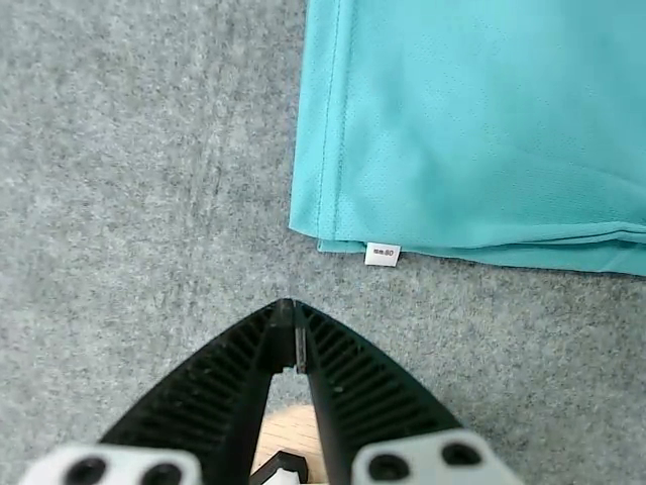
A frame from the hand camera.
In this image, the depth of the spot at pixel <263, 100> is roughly 19.6 cm.
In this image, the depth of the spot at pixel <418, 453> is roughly 7.5 cm.
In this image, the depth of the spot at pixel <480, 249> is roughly 19.9 cm.
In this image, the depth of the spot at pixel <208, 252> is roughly 20.8 cm.
